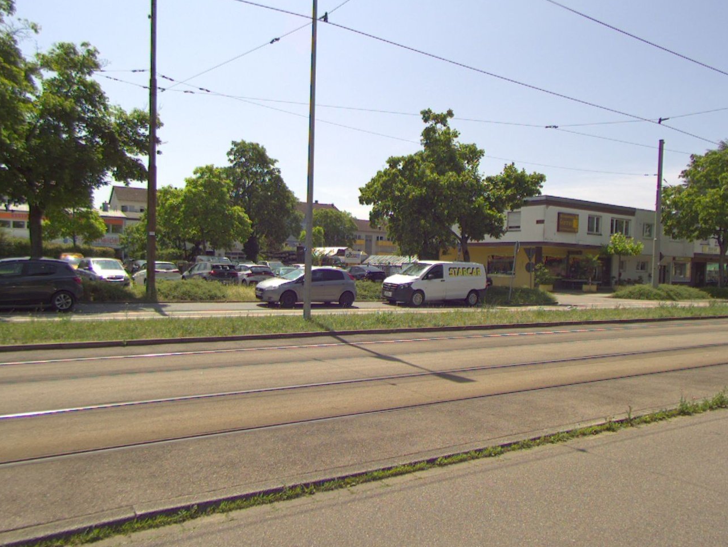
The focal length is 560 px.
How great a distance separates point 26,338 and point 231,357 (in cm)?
338

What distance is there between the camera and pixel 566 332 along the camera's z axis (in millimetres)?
13819

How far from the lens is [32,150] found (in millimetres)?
16784

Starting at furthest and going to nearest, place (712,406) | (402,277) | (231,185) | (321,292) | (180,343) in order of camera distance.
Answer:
(231,185), (402,277), (321,292), (180,343), (712,406)

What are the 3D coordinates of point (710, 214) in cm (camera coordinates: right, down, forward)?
(2509, -407, 4196)

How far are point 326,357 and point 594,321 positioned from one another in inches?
411

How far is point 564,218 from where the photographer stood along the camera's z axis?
4460 cm

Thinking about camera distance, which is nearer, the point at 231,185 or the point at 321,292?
the point at 321,292

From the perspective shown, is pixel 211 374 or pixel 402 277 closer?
pixel 211 374

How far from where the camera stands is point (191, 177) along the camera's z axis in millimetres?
46060

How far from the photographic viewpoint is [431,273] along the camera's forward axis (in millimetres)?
24229

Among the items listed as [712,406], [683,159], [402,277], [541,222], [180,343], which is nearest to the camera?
[712,406]

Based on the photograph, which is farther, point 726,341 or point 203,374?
point 726,341

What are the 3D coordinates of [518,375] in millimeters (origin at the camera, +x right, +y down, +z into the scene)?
(2207, 1406, 8151)

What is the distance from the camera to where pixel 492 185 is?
3098 centimetres

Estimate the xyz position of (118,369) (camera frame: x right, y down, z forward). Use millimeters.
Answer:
(-3340, 1244, 7454)

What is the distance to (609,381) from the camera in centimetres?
792

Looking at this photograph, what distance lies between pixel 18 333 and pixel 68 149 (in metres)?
10.3

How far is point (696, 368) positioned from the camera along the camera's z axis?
30.0ft

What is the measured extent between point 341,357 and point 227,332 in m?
2.90

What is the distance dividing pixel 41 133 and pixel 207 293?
7.51m

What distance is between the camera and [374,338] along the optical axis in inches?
441

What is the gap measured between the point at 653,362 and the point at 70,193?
58.9ft
